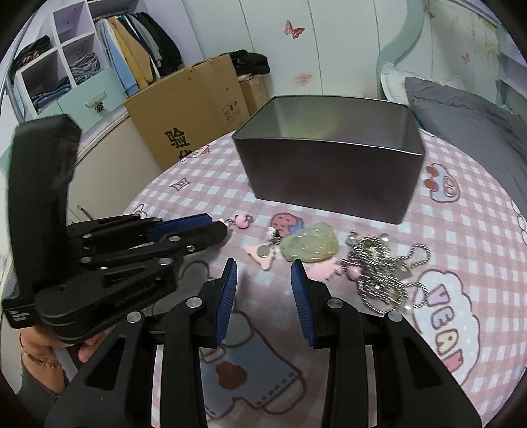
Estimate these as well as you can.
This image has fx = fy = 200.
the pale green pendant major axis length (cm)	4
